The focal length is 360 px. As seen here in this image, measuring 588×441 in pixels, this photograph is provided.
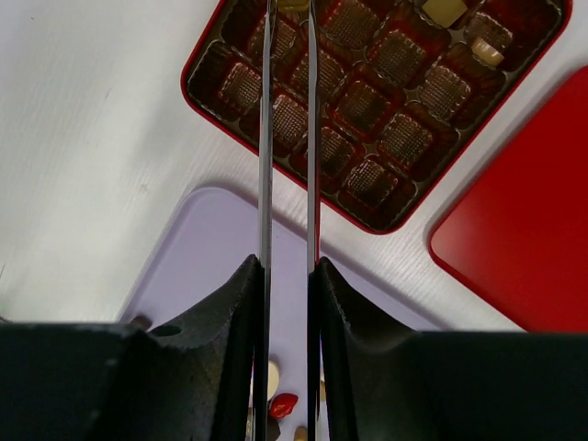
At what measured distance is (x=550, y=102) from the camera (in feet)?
0.862

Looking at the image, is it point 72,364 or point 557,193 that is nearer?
point 72,364

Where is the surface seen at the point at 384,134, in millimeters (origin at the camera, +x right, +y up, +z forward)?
(70, 67, 281)

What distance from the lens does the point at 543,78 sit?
0.857ft

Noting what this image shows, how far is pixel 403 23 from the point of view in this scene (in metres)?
0.252

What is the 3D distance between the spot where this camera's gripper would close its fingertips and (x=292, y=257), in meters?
0.171

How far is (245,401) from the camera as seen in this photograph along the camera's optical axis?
9.7cm

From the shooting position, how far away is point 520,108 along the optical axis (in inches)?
10.56

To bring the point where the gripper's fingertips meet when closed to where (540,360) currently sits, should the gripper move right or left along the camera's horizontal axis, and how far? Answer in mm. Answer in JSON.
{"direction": "right", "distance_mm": 25}

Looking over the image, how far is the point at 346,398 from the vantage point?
6.5 centimetres

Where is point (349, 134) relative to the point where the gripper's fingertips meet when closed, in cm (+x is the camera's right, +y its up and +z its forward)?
(4.5, 8.5, 13.4)

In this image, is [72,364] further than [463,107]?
No

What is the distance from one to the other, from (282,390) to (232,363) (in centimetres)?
30.8

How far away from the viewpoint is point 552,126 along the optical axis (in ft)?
0.875

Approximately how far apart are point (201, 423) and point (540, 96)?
1.020 ft

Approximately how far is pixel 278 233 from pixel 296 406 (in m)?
0.179

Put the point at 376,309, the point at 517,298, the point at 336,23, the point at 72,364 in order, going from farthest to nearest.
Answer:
the point at 517,298, the point at 336,23, the point at 376,309, the point at 72,364

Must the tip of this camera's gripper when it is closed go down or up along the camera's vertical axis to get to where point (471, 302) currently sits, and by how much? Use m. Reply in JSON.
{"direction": "down", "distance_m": 0.054}

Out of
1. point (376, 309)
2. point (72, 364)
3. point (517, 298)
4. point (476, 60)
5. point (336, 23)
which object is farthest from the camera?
point (517, 298)

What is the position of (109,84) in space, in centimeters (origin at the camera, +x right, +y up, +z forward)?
(-15.8, 11.6, 30.3)

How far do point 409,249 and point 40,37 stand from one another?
1.181 ft

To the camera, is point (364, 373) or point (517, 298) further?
point (517, 298)

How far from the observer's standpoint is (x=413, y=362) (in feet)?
0.127

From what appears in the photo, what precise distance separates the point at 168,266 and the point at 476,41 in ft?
0.999

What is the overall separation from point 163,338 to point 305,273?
25.6 centimetres

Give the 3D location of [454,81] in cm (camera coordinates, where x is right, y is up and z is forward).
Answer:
(11.8, 10.3, 26.5)

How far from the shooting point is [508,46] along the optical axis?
0.253 metres
